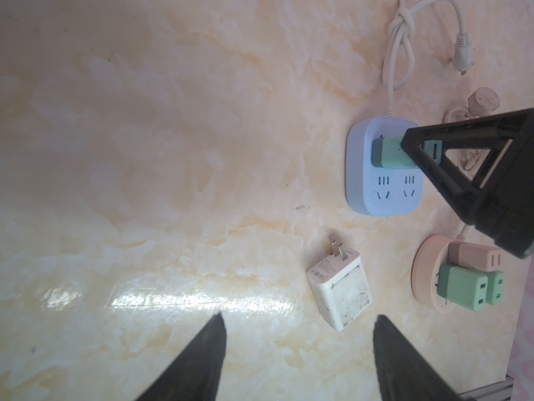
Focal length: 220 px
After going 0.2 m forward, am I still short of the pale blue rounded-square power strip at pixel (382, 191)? No.
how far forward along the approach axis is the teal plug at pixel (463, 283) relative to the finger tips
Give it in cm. About 14.0 cm along the axis.
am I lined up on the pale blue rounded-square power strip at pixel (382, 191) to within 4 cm No.
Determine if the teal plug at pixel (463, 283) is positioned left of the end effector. No.
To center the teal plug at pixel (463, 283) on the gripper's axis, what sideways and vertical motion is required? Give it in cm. It's 20.3 cm to the right and 12.2 cm down in the gripper's frame.
